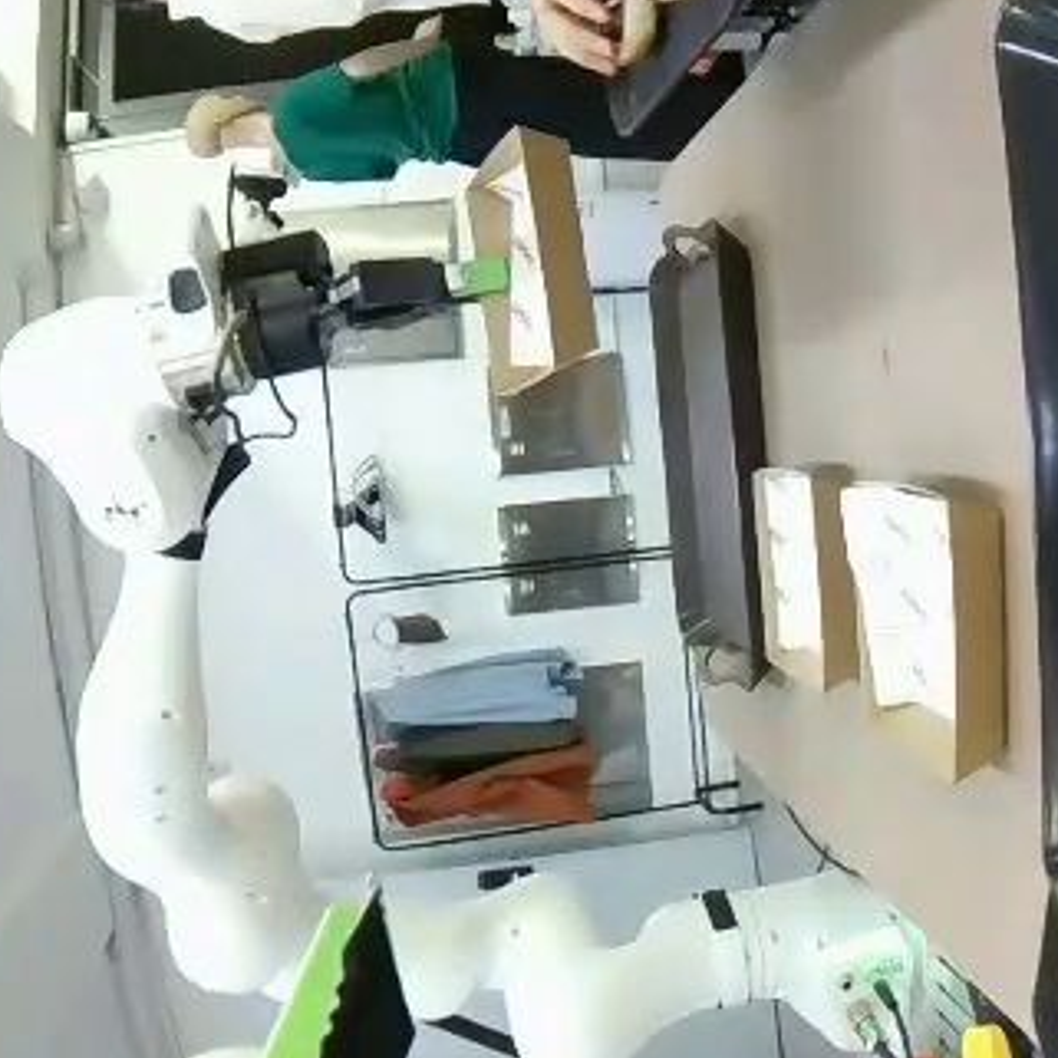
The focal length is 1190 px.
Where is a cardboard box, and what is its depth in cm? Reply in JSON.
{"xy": [815, 578], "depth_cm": 75.6}
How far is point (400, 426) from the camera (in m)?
4.45
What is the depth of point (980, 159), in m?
0.53
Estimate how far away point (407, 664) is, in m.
4.53
